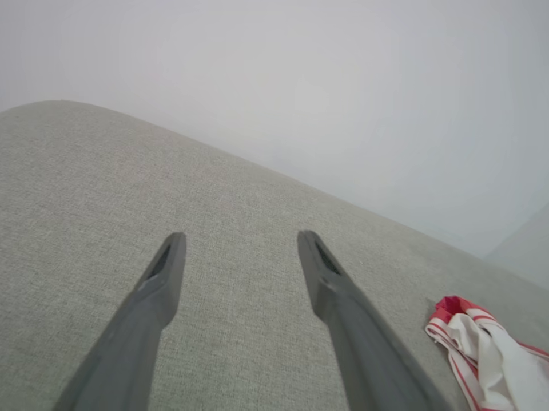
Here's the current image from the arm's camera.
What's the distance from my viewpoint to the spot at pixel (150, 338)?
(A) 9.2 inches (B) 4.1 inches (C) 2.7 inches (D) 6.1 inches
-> C
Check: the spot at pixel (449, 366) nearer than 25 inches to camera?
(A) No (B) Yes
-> B
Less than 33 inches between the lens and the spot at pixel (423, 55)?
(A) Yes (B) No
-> A
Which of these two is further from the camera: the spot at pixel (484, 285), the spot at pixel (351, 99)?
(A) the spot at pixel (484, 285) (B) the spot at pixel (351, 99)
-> B
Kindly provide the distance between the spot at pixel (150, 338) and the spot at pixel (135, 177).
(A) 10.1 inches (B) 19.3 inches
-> A
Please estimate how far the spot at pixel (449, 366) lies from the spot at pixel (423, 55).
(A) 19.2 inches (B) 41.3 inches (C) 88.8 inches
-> A
